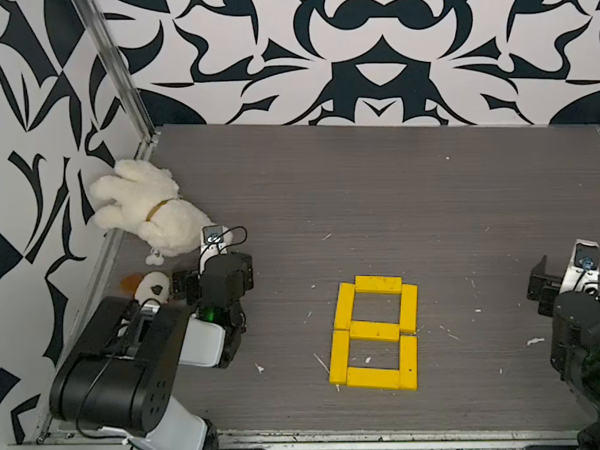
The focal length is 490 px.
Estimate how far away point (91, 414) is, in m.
0.447
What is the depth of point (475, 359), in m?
0.876
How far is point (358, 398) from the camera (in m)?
0.839
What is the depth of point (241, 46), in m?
1.089
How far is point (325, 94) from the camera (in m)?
1.197
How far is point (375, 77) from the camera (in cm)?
116.5
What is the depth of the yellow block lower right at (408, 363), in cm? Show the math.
Edges: (408, 336), (408, 390)
True size ~ 9.0 cm
Size in the image = 390 - 336 = 54 px
Depth = focal length * true size / size in the image = 490 * 9.0 / 54 = 81.7 cm
